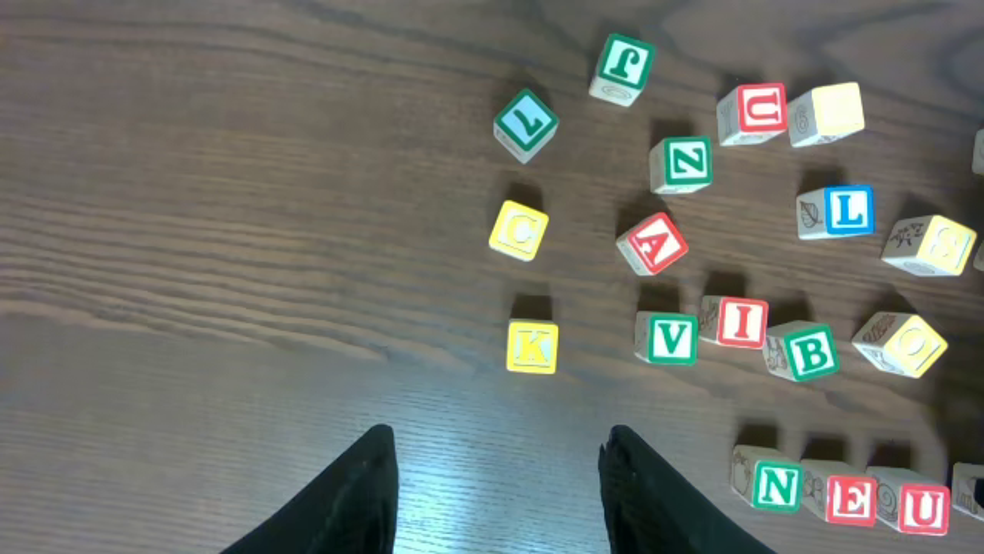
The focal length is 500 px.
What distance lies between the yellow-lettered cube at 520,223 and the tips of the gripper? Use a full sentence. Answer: The yellow-lettered cube at 520,223 is located 22.3 cm from the end effector's fingertips.
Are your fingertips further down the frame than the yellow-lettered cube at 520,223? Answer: Yes.
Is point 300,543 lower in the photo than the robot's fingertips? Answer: Yes.
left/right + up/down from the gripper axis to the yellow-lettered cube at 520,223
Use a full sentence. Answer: To center the yellow-lettered cube at 520,223 on the tool axis, the gripper moves 1.6 cm right and 3.3 cm down.
